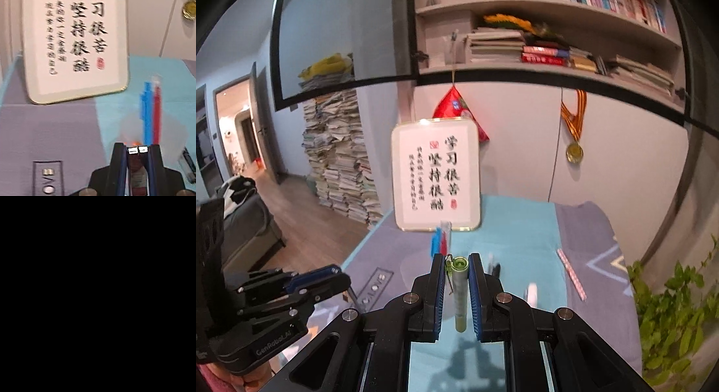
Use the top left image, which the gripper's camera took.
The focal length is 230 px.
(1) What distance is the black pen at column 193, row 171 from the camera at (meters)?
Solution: 0.296m
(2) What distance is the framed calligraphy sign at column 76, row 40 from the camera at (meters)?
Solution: 0.383m
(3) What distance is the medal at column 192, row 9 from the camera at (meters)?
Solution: 0.637m
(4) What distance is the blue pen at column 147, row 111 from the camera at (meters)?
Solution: 0.247m
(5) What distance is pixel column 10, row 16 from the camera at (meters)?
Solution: 0.669m
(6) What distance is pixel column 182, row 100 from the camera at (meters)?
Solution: 0.437m
